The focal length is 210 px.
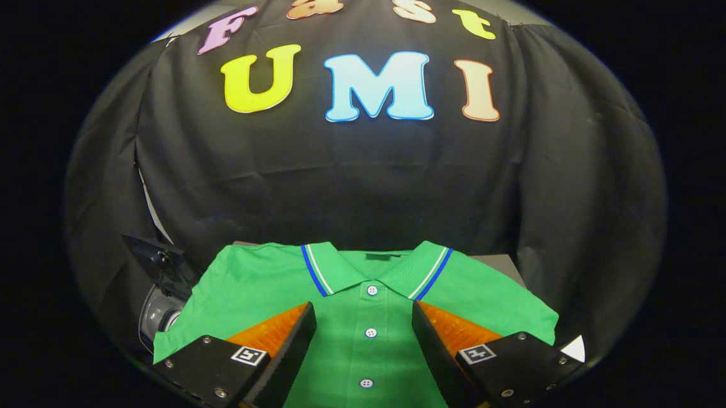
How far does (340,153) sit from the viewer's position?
681 millimetres

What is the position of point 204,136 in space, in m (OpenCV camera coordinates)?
(-0.607, -0.313, 0.583)

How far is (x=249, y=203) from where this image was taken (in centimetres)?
74.1

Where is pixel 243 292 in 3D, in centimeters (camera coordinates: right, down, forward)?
(-12.6, 10.2, 17.1)

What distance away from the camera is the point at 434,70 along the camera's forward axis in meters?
0.51

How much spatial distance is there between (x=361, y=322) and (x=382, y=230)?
0.67 metres

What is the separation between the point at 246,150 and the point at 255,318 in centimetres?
70.2

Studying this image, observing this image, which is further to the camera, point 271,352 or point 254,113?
point 254,113

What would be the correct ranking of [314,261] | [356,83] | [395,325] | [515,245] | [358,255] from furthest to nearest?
[515,245], [356,83], [358,255], [314,261], [395,325]

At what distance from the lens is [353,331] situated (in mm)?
138

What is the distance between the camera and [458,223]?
769 millimetres

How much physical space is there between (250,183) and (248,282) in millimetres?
635

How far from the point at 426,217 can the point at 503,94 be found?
0.63 m

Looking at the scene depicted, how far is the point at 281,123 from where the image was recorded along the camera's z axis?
24.92 inches

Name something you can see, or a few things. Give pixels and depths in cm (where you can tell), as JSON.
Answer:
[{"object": "dark angled panel", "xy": [153, 255]}, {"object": "green polo shirt", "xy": [369, 312], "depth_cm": 15.7}]

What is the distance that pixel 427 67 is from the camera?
20.05 inches

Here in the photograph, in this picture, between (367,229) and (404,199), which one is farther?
(367,229)

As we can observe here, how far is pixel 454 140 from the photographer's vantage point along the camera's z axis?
61.9cm
